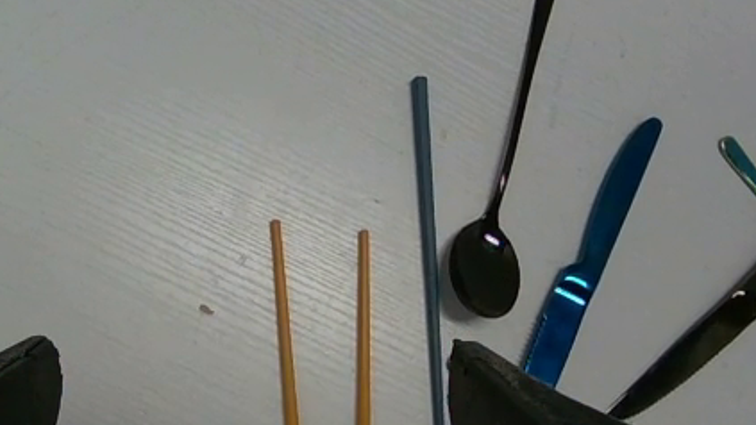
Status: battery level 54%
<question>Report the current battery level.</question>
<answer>The battery level is 54%.</answer>
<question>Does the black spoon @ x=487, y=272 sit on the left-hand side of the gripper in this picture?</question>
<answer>no</answer>
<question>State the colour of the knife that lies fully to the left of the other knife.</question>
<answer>Blue</answer>
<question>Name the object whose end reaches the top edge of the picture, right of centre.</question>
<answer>A spoon</answer>
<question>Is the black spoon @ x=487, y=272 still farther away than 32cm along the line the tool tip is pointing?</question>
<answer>no</answer>
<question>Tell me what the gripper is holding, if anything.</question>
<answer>Nothing</answer>
